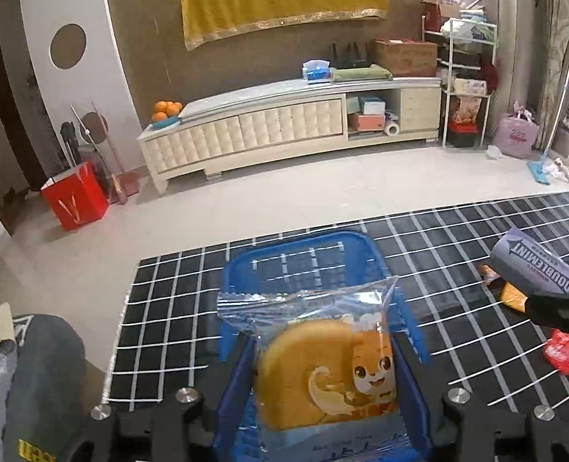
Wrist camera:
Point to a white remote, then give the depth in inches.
I don't see any white remote in this image.
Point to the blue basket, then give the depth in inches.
x=301, y=247, 13.9 inches
